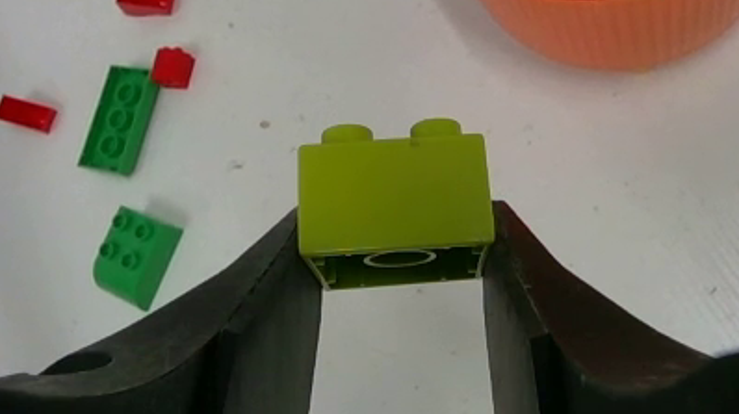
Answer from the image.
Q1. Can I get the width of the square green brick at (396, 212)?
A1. about 3.2 cm

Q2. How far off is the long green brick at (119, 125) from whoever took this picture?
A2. about 42.2 cm

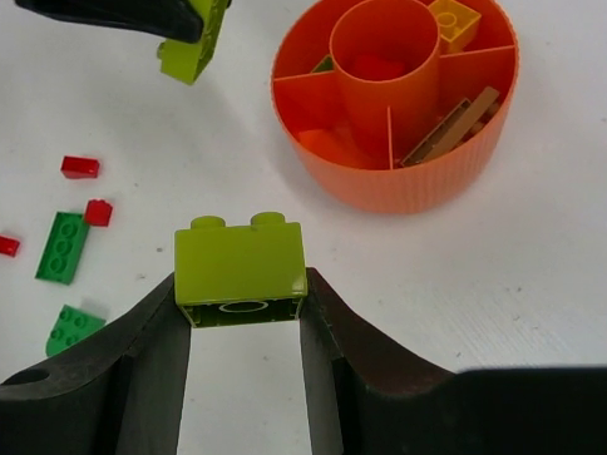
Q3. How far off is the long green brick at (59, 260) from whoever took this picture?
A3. about 42.9 cm

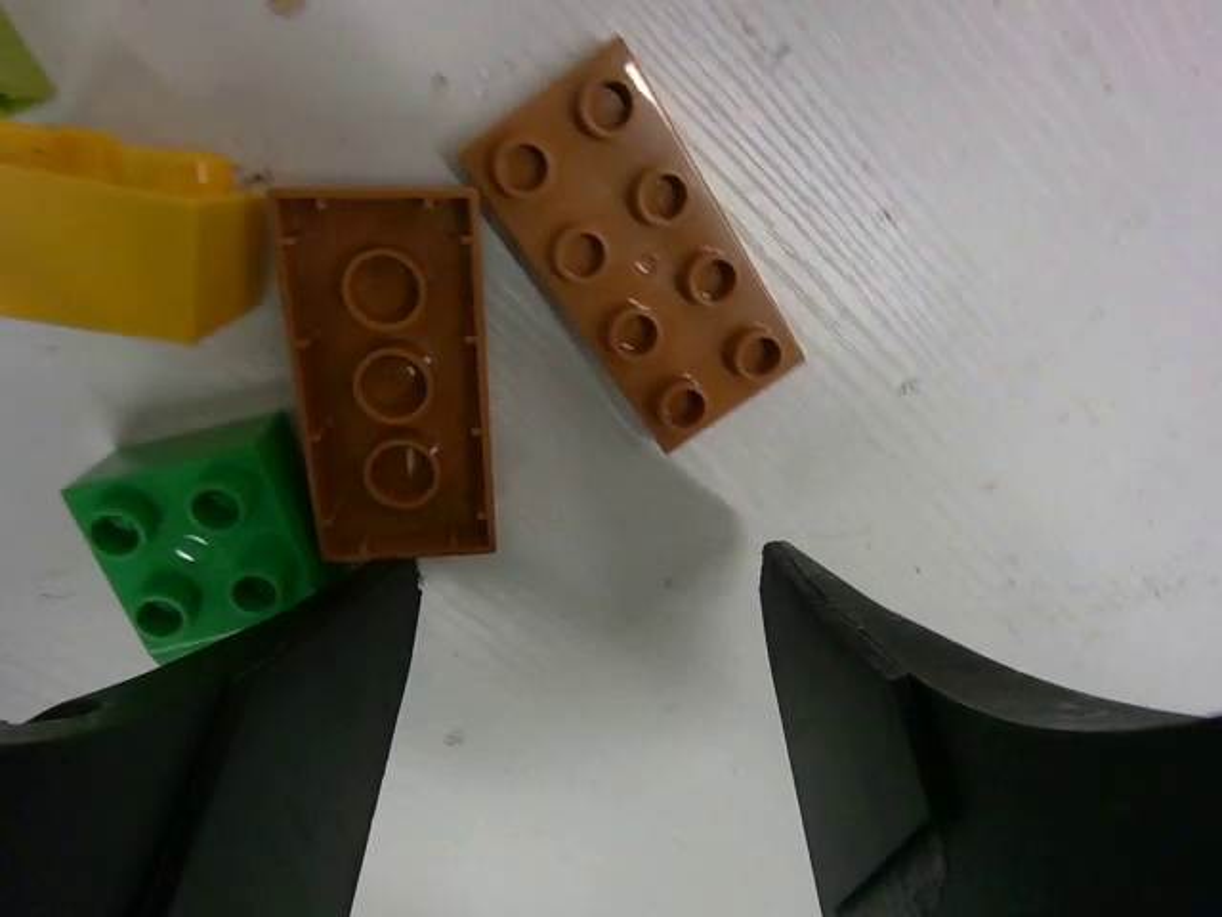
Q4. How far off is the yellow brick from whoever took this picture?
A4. about 9.5 cm

